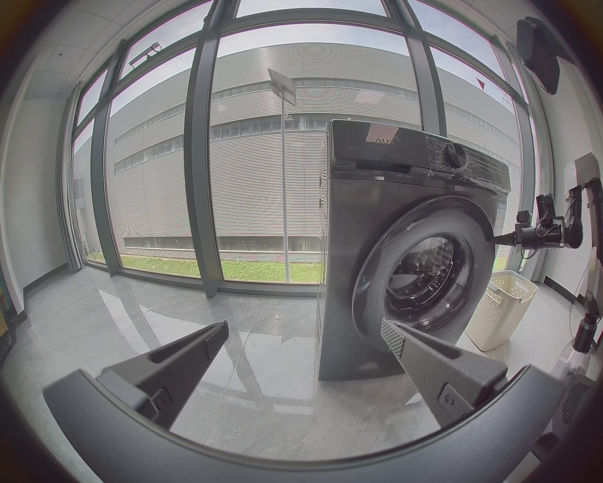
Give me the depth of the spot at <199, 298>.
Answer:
I'd estimate 40.2 in.
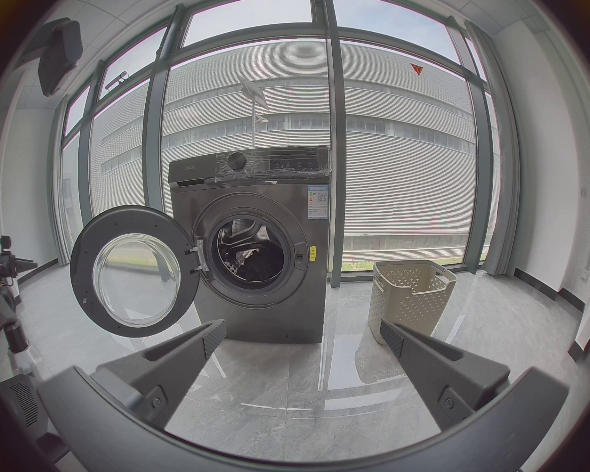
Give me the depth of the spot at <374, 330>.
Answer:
I'd estimate 27.8 in.
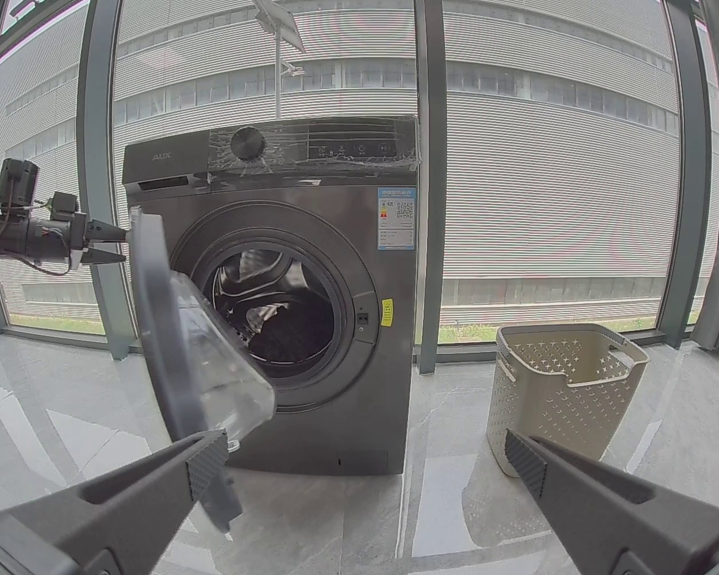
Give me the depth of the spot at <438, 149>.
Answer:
I'd estimate 36.9 in.
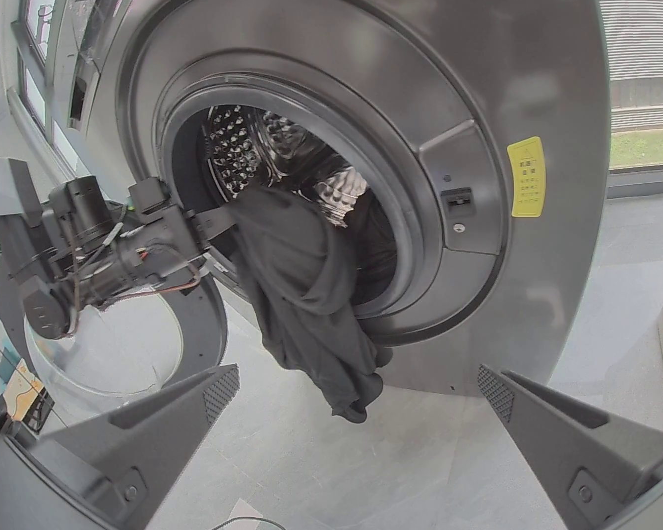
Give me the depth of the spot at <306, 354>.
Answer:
I'd estimate 12.1 in.
